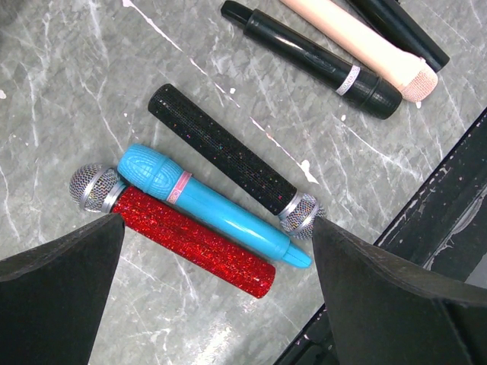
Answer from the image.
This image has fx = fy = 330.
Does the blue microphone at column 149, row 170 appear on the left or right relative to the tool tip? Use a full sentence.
To reach the blue microphone at column 149, row 170, the hand has to go left.
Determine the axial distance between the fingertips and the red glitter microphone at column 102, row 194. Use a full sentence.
In the gripper's forward direction, the gap from the tips to the red glitter microphone at column 102, row 194 measures 117 millimetres.
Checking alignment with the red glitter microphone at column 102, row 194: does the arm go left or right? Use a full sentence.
The red glitter microphone at column 102, row 194 lies to the gripper's left.
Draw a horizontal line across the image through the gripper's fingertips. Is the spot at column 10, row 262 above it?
No.
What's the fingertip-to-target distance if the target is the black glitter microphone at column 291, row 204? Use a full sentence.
From the fingertips, the distance to the black glitter microphone at column 291, row 204 comes to 212 millimetres.
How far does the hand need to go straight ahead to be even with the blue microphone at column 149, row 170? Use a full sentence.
In the pointing direction, the distance still to close between the jaws and the blue microphone at column 149, row 170 is 141 millimetres.
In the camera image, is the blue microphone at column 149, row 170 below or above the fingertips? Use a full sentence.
In the camera image, the blue microphone at column 149, row 170 is above the fingertips.
